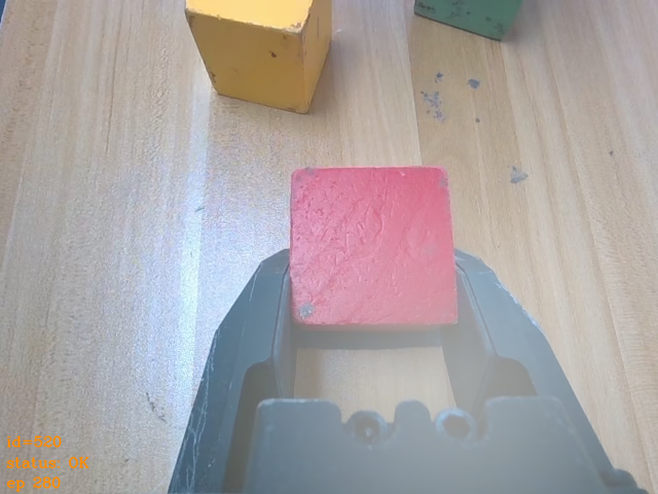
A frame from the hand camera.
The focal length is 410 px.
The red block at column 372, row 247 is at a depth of 10cm.
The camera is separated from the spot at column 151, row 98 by 16cm.
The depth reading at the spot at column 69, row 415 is 13cm.
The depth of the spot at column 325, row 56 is 17cm.
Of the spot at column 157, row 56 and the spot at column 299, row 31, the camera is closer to the spot at column 299, row 31.
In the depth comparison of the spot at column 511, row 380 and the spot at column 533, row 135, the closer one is the spot at column 511, row 380.
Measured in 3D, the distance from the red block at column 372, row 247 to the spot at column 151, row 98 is 12cm.
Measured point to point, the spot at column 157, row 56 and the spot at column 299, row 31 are 8cm apart.
